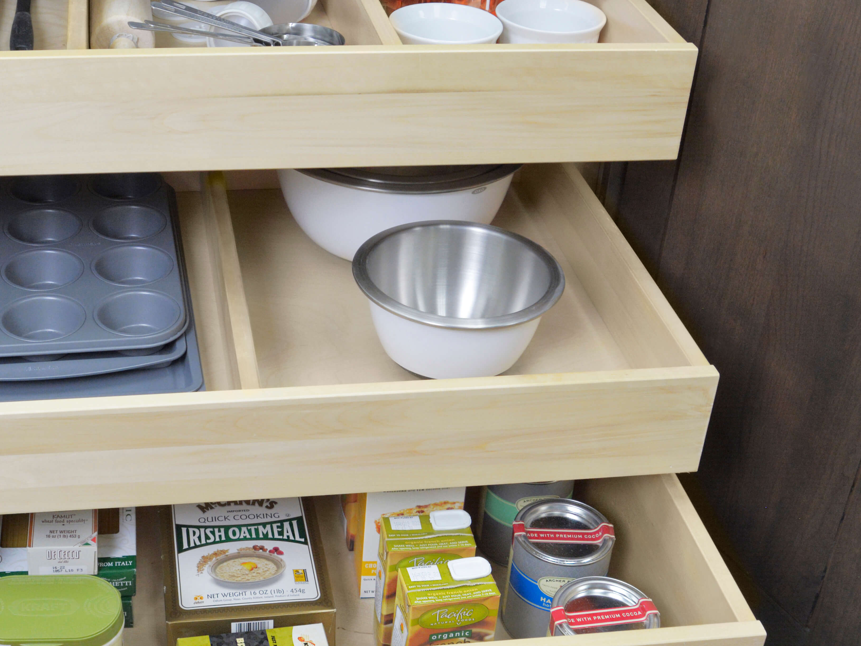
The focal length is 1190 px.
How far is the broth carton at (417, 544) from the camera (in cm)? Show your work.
Opposite edges: (389, 514), (389, 645)
True size ~ 13.2 cm
Apparent size = 645 - 514 = 131 px
Distance = focal length * true size / apparent size = 1190 * 13.2 / 131 = 119.9 cm
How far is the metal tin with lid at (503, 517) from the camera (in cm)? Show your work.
Opposite edges: (571, 480), (492, 565)
True size ~ 12.6 cm
Apparent size = sqrt((571 - 492)**2 + (565 - 480)**2) = 116 px
Distance = focal length * true size / apparent size = 1190 * 12.6 / 116 = 129.3 cm
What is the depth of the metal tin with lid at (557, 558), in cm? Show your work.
Opposite edges: (547, 496), (547, 635)
True size ~ 13.9 cm
Apparent size = 635 - 496 = 139 px
Distance = focal length * true size / apparent size = 1190 * 13.9 / 139 = 119.0 cm
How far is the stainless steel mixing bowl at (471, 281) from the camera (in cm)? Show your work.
Opposite edges: (353, 276), (563, 276)
True size ~ 22.3 cm
Apparent size = 563 - 353 = 210 px
Distance = focal length * true size / apparent size = 1190 * 22.3 / 210 = 126.4 cm
